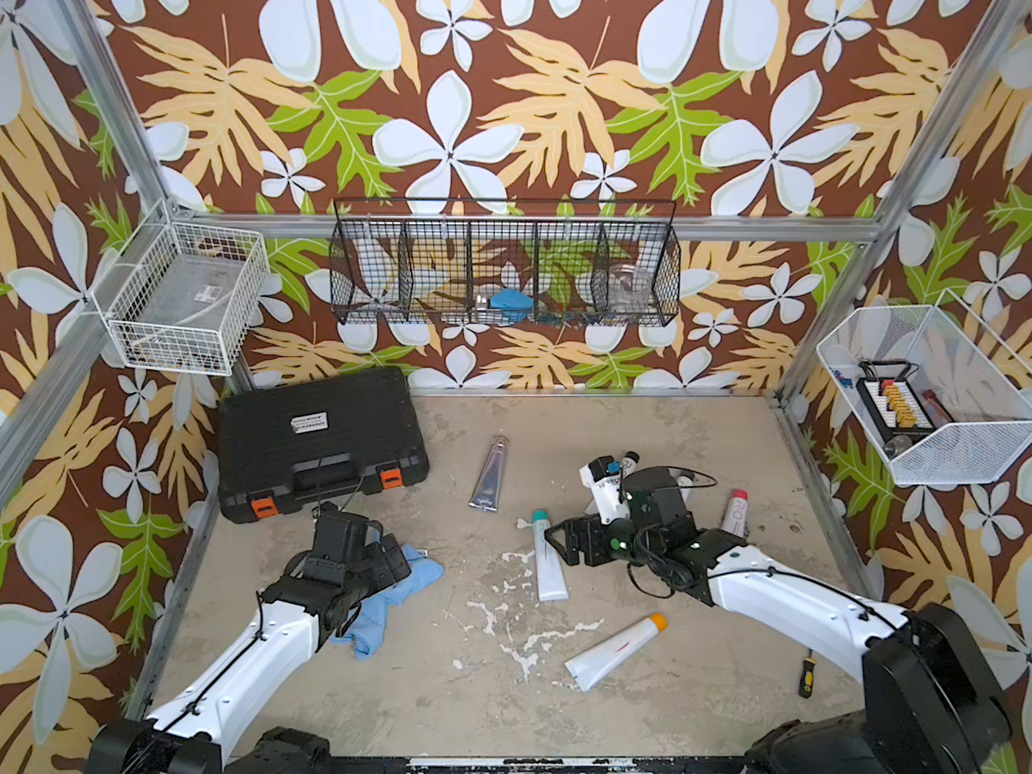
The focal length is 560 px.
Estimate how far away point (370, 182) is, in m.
0.909
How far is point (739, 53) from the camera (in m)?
0.767
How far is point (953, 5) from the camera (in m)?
0.735
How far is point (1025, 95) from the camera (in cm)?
72.1
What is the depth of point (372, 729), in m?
0.812
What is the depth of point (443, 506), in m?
1.051
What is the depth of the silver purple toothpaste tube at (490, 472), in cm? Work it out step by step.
Edge pixels: (482, 510), (498, 434)
Real span ~ 15.8 cm
Span in pixels = sqrt((498 - 482)**2 + (510 - 434)**2) = 78 px
Depth = focal length * real span / span in pixels = 560 * 15.8 / 78 = 113.4 cm
